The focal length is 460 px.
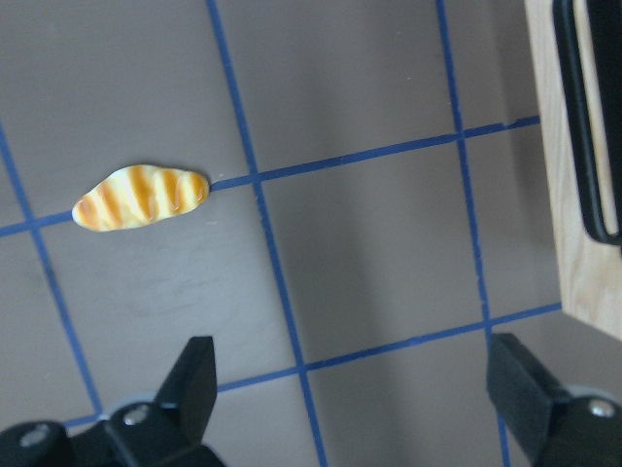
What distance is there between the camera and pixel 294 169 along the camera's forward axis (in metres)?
0.504

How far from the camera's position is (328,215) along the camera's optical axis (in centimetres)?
51.9

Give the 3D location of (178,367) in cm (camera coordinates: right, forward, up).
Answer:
(-3.7, 12.0, -3.6)

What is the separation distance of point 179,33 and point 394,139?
0.252m

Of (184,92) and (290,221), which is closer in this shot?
(184,92)

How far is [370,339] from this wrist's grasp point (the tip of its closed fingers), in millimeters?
409

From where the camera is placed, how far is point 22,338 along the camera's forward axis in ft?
1.638

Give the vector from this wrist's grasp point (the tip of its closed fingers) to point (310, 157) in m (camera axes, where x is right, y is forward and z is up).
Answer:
(-0.021, 0.345, 0.122)

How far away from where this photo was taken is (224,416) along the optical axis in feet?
1.801

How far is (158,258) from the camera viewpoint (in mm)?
502

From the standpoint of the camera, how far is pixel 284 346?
0.542 meters

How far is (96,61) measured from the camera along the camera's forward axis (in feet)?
1.500

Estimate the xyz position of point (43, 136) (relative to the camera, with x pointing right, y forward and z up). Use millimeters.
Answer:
(-282, 463, 97)

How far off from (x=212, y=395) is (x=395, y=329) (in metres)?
0.442

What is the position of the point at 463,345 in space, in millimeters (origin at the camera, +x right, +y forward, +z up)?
(181, 572, -143)

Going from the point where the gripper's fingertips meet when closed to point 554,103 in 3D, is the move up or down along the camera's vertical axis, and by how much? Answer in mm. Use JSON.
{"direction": "up", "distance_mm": 145}

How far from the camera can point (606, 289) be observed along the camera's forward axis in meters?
0.374

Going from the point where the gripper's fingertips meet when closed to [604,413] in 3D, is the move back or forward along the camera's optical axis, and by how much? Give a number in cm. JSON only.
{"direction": "back", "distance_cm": 6.4}

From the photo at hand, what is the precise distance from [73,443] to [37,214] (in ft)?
1.495

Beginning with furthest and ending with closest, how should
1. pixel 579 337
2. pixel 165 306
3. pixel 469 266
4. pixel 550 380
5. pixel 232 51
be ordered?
pixel 579 337 → pixel 469 266 → pixel 165 306 → pixel 232 51 → pixel 550 380

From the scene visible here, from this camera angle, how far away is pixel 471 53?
1.661 ft

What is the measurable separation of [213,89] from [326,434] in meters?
0.432

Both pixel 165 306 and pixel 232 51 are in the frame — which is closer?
pixel 232 51

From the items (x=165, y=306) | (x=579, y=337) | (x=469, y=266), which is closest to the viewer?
(x=165, y=306)

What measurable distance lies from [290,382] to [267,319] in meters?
0.086

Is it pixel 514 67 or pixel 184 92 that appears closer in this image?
pixel 184 92

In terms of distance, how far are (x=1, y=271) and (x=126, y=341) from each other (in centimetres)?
14.9
